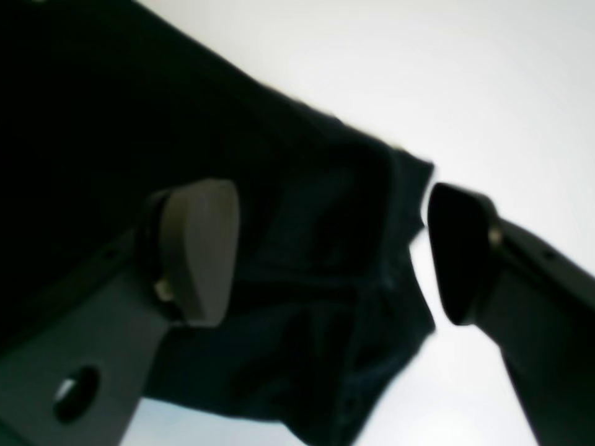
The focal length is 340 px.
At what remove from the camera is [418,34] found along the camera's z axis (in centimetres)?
19.9

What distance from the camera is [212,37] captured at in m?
0.181

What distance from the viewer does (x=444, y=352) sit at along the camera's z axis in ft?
0.588

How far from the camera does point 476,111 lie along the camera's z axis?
0.655 feet

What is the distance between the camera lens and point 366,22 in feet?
0.641

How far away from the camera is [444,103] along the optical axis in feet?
0.645

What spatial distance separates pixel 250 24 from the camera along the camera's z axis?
0.607ft

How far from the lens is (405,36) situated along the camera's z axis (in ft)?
0.647

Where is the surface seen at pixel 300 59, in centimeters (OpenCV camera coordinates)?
(0.2, -8.9, 18.6)

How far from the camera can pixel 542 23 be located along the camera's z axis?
0.703 feet
